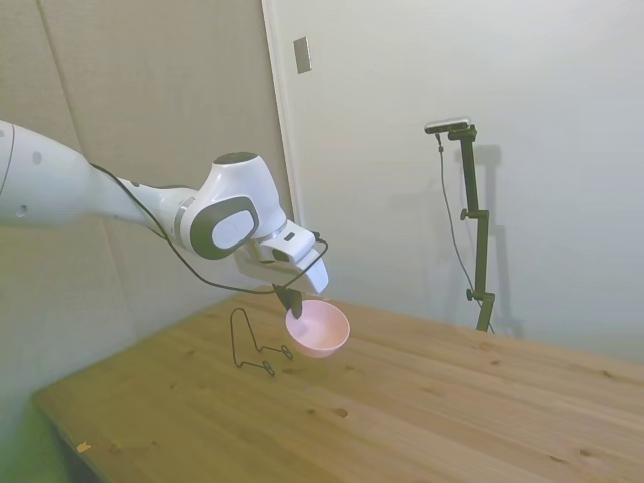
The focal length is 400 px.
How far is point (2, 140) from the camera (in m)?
0.379
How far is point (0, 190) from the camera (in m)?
0.378
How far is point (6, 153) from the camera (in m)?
0.378
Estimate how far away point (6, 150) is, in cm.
37.8
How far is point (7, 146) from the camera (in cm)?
38.0
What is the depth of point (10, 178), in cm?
38.0
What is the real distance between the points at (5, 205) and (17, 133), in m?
0.074
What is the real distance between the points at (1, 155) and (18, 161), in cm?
1.4
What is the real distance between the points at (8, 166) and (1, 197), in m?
0.031
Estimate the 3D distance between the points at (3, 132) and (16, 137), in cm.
1.1
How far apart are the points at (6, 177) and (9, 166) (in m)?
0.011
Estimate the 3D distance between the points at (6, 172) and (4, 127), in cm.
4.9
